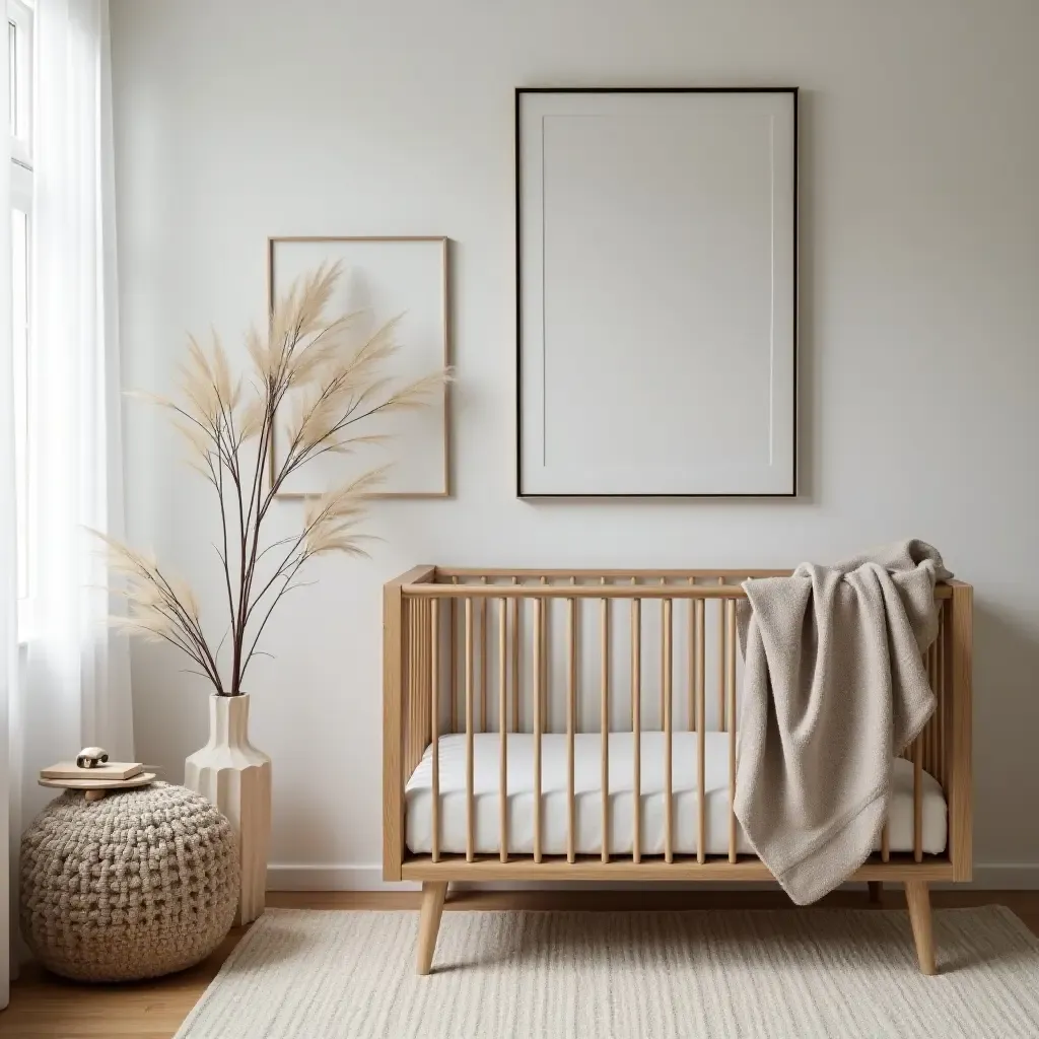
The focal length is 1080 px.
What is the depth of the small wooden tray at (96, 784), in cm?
206.6
